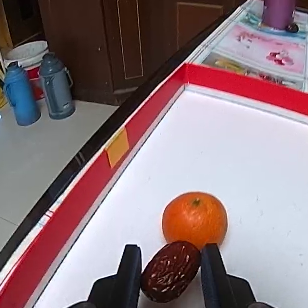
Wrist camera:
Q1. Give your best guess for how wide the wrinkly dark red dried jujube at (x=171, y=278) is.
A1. about 18 mm

